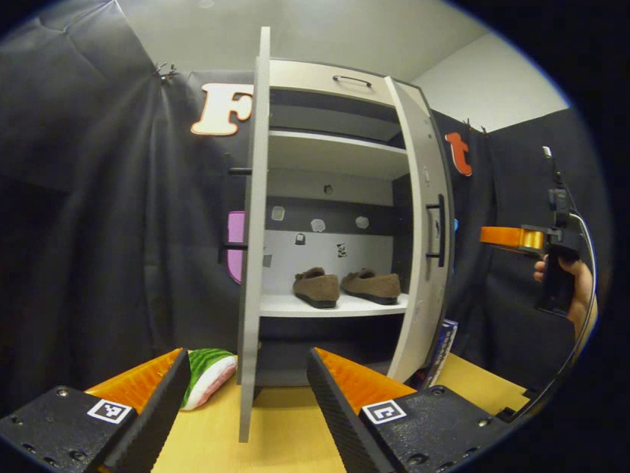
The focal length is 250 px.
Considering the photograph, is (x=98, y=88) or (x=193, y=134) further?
(x=193, y=134)

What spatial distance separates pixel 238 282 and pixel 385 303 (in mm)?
495

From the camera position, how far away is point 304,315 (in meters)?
0.49

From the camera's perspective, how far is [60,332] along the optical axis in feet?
0.89

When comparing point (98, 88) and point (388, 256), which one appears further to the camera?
point (388, 256)

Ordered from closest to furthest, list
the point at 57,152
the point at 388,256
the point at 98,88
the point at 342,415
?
1. the point at 342,415
2. the point at 57,152
3. the point at 98,88
4. the point at 388,256

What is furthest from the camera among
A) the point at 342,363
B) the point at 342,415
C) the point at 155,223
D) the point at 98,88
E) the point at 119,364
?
the point at 155,223

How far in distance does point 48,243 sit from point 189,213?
0.50 meters

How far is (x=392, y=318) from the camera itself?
0.80 m

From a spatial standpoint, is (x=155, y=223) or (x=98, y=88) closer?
(x=98, y=88)

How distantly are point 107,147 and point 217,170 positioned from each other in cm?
39.5

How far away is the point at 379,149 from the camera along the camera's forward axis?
1.934ft

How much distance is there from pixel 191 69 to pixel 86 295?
111.7 cm

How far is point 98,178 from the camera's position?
16.84 inches

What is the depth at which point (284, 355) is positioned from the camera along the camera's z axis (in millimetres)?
620

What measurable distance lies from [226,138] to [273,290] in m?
0.62

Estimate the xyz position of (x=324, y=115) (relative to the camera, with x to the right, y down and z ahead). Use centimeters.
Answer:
(5.5, -42.3, 67.0)

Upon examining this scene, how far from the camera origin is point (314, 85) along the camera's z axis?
540 millimetres

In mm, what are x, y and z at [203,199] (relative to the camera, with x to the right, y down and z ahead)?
(-375, -150, 758)

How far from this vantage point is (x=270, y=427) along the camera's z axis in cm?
38.2

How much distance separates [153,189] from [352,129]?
732 millimetres

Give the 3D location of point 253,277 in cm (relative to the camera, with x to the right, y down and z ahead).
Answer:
(-6.1, 4.7, 23.3)

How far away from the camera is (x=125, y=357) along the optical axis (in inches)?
18.60
